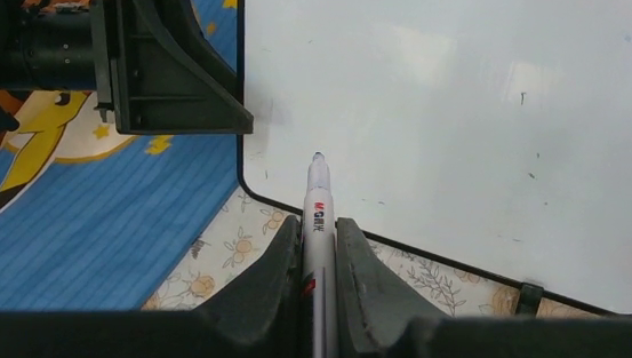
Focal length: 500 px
Pixel [79, 164] vs pixel [190, 23], which is nearer the lens?
Answer: Pixel [190, 23]
What's the distance to pixel [88, 195] from the camera position? A rough figure will do. Say it as you would aloud.
Answer: Forty-three centimetres
what's the real distance pixel [140, 104] to pixel [239, 66]
A rough figure will do. Say it as you would aloud.
Answer: Eight centimetres
How far away from the viewer does pixel [239, 66] sit? A rough figure will do. Say it as you would aloud.
Answer: Thirty-six centimetres
Measure the straight-line distance from pixel [79, 164] to pixel [572, 196]. A rough figure will do. Say it as you would aloud.
Answer: Forty centimetres
Work out how far pixel [140, 104] is from the camera's viewpoint. A rough figure will do. Say it as you would aloud.
Answer: Thirty-two centimetres
How far is pixel [88, 195] located from pixel [190, 23]? A rough figure will do. Say it as you would aloud.
Answer: Eighteen centimetres
Distance of pixel [572, 196] from the lens? A rough figure will do. Say it as you would aloud.
Answer: Twenty-nine centimetres
